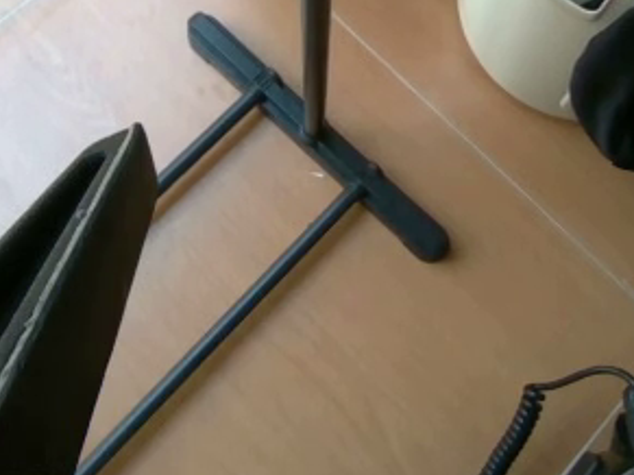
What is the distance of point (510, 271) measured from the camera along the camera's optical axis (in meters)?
0.845

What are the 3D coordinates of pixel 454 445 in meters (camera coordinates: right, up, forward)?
(0.155, -0.232, 0.810)

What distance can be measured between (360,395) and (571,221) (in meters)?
0.331

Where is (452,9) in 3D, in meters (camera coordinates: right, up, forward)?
(0.177, 0.299, 0.906)

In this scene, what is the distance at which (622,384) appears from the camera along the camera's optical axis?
0.819m

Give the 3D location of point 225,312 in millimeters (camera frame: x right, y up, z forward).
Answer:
(-103, -84, 833)

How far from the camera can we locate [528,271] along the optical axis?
0.845 metres

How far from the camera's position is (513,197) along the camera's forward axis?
86.2cm

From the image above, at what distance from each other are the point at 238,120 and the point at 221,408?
0.331 metres

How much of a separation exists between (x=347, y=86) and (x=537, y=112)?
24.4 centimetres

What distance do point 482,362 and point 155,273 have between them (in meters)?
0.390

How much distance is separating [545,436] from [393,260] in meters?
0.265

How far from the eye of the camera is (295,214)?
2.800 feet

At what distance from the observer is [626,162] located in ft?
2.127

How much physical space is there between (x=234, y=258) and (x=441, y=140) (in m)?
0.290

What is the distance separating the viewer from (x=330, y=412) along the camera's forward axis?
0.815 metres

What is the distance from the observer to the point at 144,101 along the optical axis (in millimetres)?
878

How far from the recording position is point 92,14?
895mm
